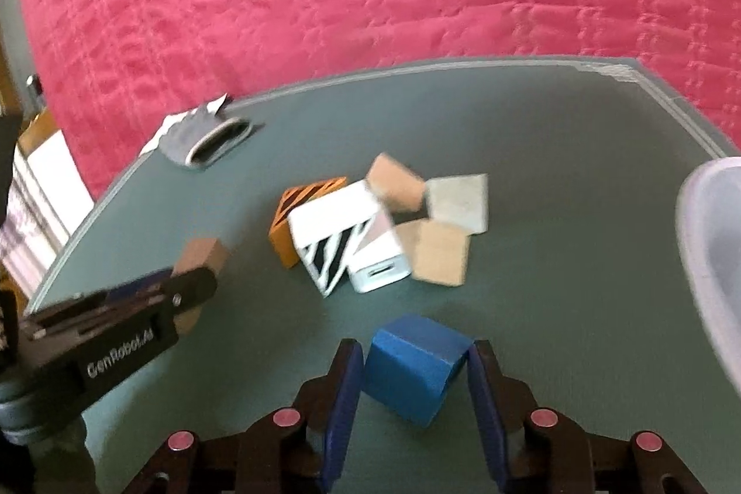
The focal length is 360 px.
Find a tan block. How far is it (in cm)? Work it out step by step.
Pixel: (439, 256)
Edges: (434, 283), (446, 224)
Span in the image = sqrt((446 - 434)^2 + (283 - 224)^2) = 60 px
True span ≈ 3.0 cm
Distance = focal length * true span / span in the image = 360 * 3.0 / 60 = 18.0 cm
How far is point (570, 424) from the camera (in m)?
0.070
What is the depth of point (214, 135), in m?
0.332
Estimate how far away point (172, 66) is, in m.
0.443
